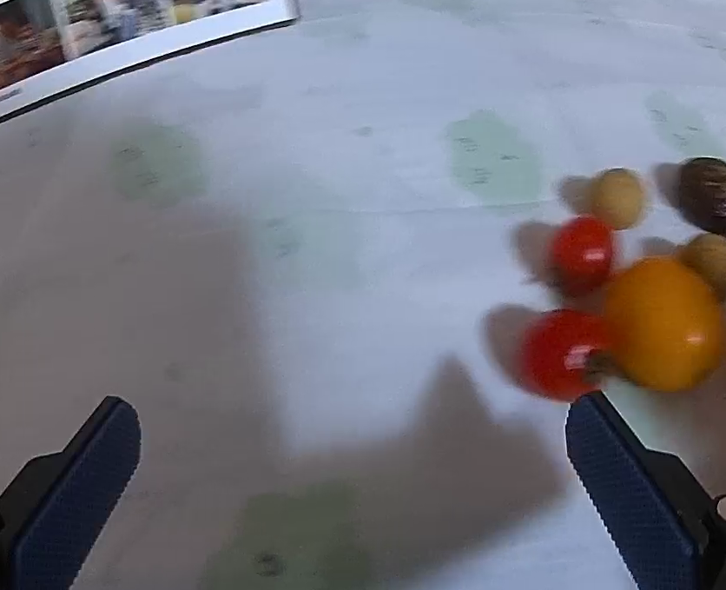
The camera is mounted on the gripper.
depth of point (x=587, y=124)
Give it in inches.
9.6 inches

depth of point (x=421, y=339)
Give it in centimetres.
17.0 centimetres

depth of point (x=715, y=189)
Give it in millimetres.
188 millimetres

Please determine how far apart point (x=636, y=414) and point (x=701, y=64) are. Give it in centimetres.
28.5 centimetres

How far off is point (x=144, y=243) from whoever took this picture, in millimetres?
198 millimetres

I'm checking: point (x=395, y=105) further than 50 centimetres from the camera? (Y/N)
N

